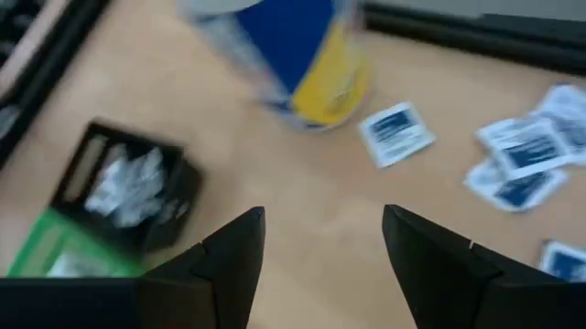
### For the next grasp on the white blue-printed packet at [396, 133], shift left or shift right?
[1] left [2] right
[2] right

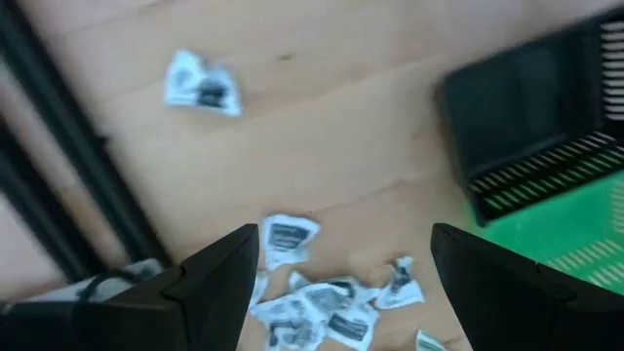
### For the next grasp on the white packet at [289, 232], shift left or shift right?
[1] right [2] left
[2] left

